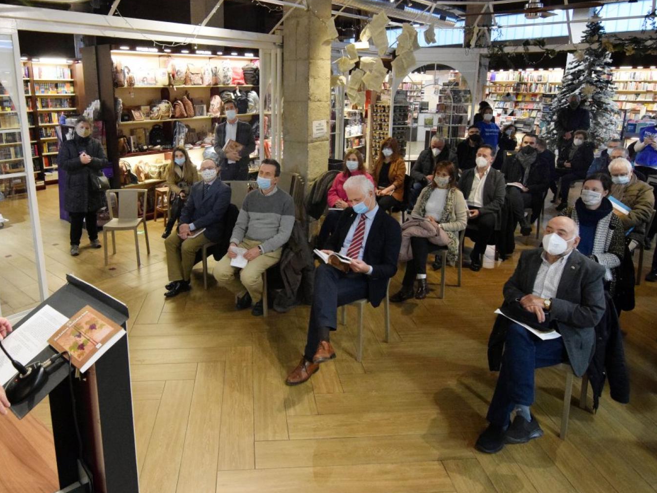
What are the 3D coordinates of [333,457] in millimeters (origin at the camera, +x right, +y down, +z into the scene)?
(24, 1158, 3020)

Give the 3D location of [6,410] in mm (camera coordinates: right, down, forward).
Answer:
(-972, 496, 1553)

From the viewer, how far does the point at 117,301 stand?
1807 millimetres

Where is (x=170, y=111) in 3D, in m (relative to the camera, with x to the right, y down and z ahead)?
(-2.42, -2.07, 8.14)

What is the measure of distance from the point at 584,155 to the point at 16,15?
709 centimetres

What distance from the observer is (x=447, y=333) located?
457 cm

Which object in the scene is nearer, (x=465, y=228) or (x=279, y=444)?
(x=279, y=444)

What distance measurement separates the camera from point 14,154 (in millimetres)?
4059

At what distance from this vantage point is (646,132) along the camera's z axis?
321 inches

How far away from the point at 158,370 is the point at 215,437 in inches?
35.1

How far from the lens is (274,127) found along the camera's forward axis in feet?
23.5

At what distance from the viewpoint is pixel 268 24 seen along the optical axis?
29.8 feet

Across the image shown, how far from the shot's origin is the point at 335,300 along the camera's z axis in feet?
12.5

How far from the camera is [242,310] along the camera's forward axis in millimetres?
4866

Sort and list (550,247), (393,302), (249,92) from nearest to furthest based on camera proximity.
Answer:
(550,247), (393,302), (249,92)

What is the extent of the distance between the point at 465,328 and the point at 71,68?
29.7 ft

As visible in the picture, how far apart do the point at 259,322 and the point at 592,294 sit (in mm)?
2536

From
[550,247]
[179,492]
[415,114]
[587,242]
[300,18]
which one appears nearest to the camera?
[179,492]

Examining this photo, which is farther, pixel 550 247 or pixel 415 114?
pixel 415 114

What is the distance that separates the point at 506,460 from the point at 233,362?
6.22 ft

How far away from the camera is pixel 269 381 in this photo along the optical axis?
3732 millimetres

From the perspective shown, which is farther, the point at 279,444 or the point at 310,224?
the point at 310,224

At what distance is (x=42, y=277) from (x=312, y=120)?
3704mm
